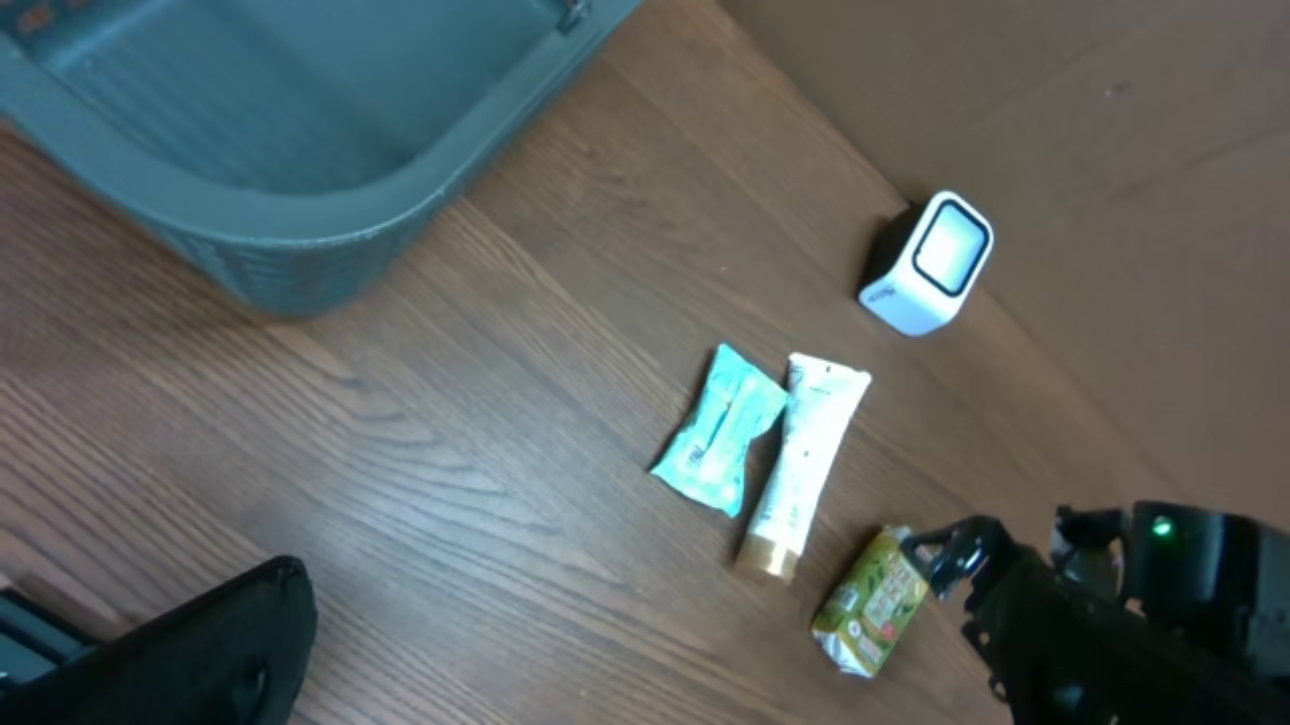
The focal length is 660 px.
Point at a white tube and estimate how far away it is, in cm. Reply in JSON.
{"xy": [827, 385], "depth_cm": 59.3}
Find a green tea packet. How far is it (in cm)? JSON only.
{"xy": [861, 621], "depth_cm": 55.5}
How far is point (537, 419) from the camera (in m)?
0.50
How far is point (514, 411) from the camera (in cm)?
49.6
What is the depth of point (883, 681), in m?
0.60
